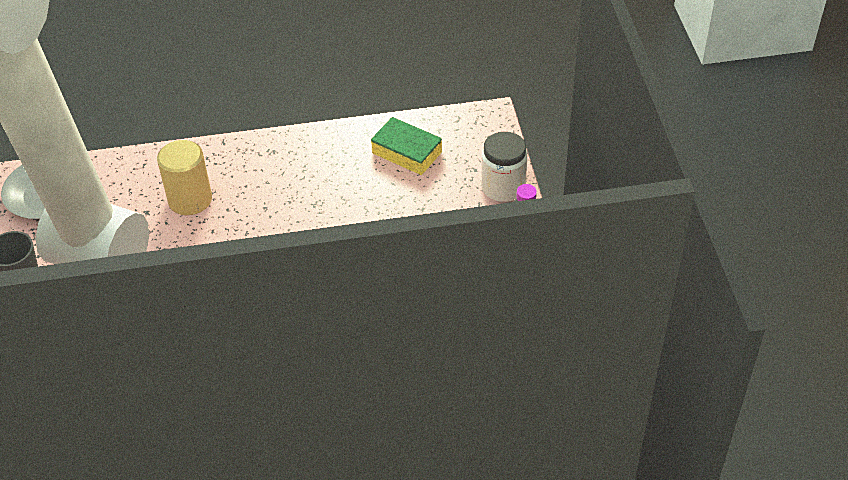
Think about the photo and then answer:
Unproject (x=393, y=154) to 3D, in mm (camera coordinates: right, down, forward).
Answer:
(-52, -146, 2133)

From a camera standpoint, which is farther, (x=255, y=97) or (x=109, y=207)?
(x=255, y=97)

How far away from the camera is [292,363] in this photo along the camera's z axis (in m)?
1.42

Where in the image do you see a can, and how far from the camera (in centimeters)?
(184, 177), 200.9 centimeters

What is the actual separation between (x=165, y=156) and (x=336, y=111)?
4.227ft

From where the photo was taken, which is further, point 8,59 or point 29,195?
point 29,195

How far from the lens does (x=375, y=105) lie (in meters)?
3.29

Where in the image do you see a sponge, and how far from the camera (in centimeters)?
[406, 145], 212.9 centimeters

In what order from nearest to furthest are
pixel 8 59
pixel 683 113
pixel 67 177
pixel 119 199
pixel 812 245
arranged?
pixel 8 59
pixel 67 177
pixel 119 199
pixel 812 245
pixel 683 113

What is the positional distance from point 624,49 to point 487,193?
341 millimetres

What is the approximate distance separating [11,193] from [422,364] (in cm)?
96.9

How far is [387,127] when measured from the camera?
2159 mm

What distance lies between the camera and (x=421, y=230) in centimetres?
128.5

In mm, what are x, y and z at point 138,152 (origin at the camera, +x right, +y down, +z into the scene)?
(-497, -152, 2181)

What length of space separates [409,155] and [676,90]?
139.8cm

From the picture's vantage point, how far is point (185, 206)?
2059mm

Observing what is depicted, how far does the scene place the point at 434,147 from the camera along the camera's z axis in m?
2.13

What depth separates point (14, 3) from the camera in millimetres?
1400

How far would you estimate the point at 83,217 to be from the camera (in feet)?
5.62
